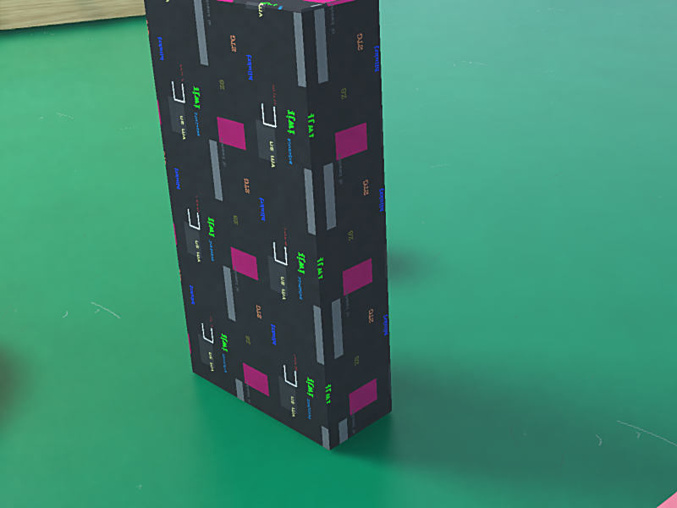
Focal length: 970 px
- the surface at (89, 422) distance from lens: 40 cm
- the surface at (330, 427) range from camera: 37 cm
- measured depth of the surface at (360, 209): 35 cm
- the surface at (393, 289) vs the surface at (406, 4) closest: The surface at (393, 289)
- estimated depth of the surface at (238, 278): 38 cm
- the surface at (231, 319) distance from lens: 39 cm
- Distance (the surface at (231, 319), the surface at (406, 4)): 89 cm
